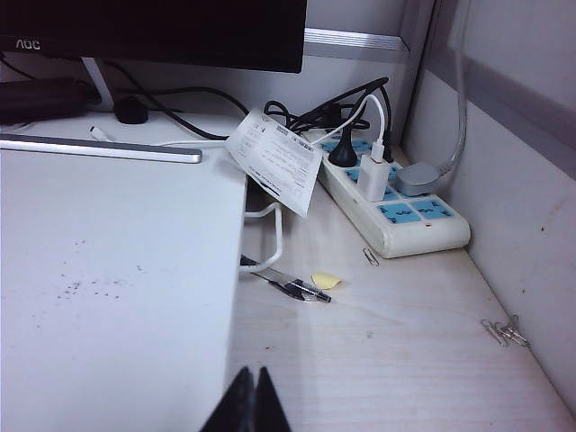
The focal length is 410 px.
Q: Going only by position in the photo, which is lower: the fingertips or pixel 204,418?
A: Pixel 204,418.
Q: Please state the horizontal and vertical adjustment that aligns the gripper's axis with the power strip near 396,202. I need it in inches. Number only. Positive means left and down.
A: [-4.4, 5.3]
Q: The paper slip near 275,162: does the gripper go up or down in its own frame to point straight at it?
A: down
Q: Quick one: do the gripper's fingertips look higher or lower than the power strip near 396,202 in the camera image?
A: Lower.
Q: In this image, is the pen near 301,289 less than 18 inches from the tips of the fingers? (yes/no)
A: Yes.
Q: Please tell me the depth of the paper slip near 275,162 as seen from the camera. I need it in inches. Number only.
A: 17.3
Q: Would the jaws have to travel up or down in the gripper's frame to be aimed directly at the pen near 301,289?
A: down
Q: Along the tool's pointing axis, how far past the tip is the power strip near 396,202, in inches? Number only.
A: 12.4
